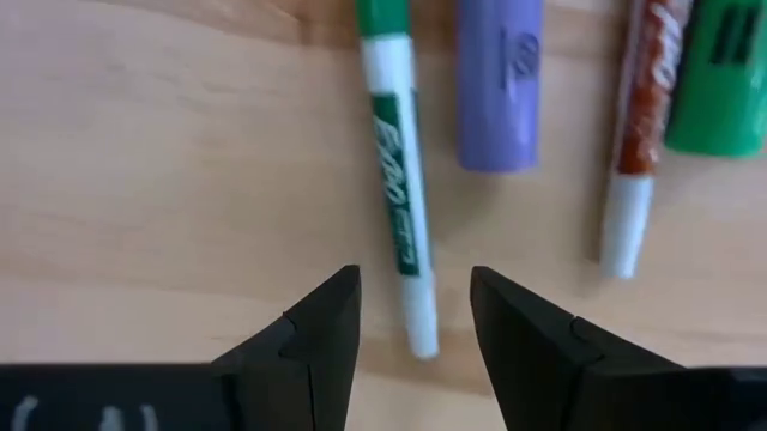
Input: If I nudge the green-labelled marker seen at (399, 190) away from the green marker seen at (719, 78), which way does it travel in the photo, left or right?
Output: Left.
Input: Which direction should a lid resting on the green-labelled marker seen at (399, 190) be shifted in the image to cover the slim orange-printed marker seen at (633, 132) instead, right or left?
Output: Right.
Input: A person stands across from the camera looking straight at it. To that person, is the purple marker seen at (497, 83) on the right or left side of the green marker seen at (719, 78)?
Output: Right.
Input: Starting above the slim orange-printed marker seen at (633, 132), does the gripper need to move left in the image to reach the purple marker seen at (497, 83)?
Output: Yes.
